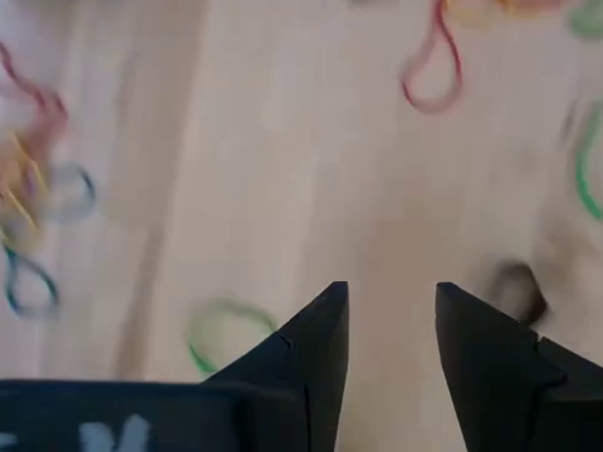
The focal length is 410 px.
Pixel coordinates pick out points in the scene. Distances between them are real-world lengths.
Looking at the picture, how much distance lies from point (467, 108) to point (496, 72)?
2.7cm

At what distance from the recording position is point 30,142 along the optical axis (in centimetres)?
30.6

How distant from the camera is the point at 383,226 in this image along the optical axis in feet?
0.826

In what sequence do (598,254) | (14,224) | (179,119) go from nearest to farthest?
(598,254)
(179,119)
(14,224)

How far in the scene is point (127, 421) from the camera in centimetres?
3.8

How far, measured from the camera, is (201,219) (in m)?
0.278

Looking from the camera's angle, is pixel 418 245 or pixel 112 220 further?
pixel 112 220

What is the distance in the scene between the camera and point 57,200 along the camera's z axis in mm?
302

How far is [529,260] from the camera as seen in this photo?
23.3 cm

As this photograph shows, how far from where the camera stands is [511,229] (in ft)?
0.770

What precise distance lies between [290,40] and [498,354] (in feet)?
0.804

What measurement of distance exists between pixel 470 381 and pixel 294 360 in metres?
0.039

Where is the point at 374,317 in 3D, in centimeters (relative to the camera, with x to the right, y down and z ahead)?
(4.7, 5.8, 25.4)

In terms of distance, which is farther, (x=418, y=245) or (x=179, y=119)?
(x=179, y=119)

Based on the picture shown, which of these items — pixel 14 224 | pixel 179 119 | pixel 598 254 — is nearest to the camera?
pixel 598 254

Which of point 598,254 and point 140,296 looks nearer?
point 598,254

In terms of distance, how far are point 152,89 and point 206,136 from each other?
50mm

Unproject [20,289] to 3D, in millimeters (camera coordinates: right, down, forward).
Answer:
(-200, 46, 310)

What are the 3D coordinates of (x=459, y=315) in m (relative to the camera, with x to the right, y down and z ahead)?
(0.034, 0.019, 0.083)

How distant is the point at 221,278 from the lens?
0.905 feet

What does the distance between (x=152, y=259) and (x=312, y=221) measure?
113 millimetres

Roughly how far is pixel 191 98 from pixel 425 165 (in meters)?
0.159

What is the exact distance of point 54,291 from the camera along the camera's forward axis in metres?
0.304
